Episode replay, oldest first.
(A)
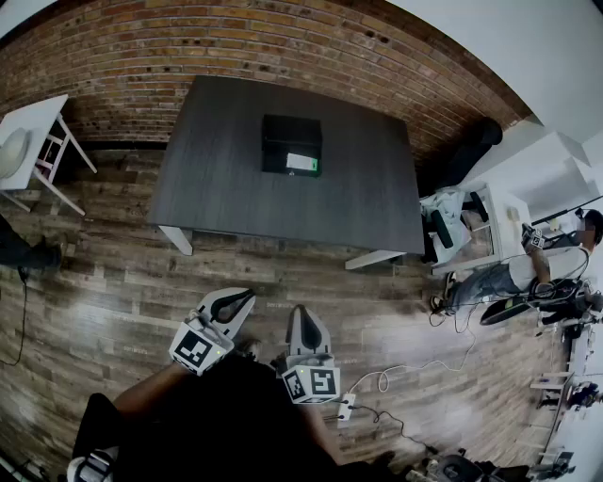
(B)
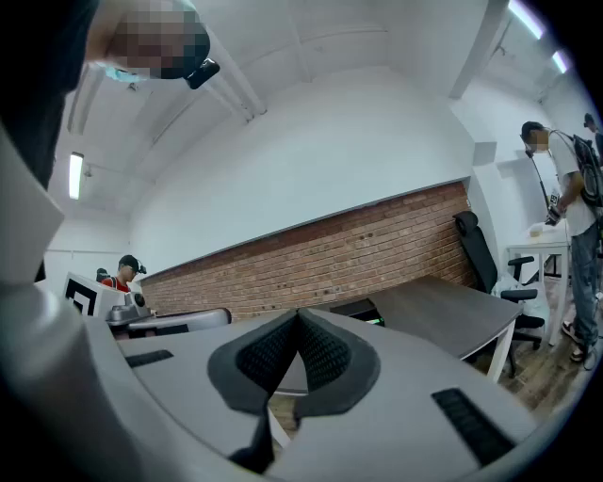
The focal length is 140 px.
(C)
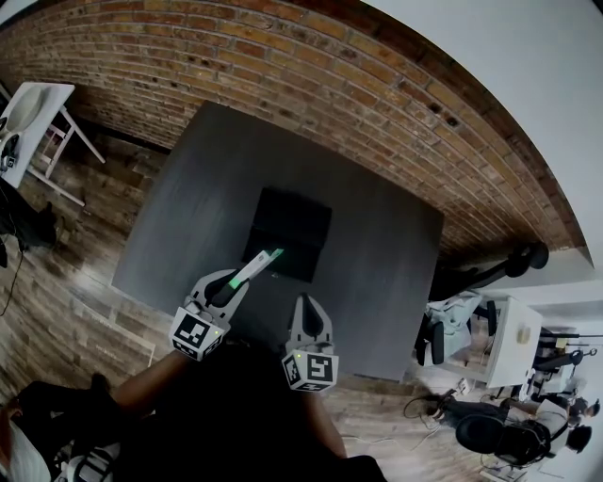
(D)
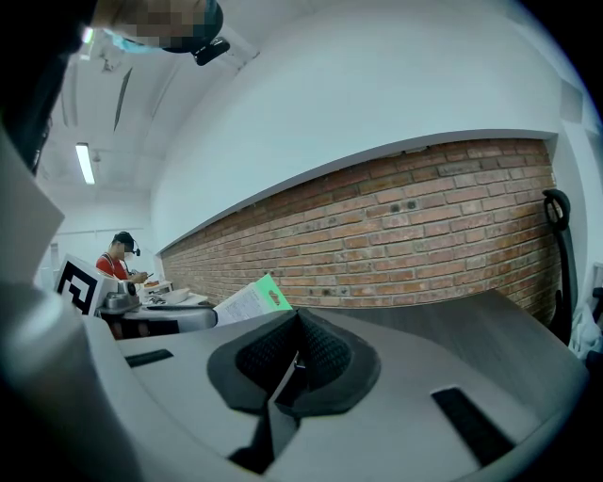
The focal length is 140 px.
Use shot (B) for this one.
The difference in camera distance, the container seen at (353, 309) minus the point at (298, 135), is -41.9 centimetres.
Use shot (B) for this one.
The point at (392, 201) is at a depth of 101.7 centimetres.
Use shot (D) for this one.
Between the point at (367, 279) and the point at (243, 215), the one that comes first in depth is the point at (367, 279).
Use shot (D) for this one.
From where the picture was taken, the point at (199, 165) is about 103.6 centimetres away.
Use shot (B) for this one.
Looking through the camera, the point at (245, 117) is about 127.6 centimetres away.
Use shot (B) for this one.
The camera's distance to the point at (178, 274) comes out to 163.8 centimetres.
